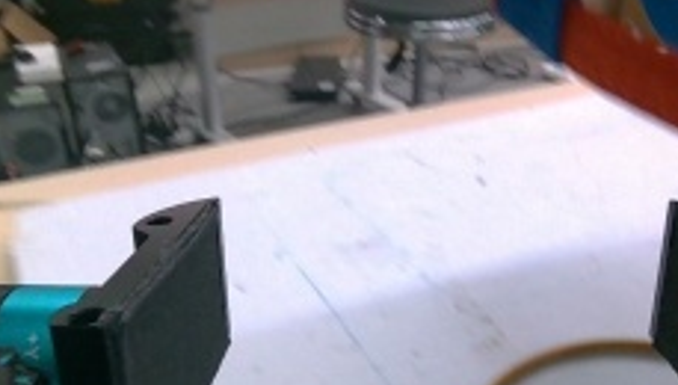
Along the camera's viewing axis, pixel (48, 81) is 1.49m out.
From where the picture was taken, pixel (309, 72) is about 2.54m away.
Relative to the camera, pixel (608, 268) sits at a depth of 0.33m.
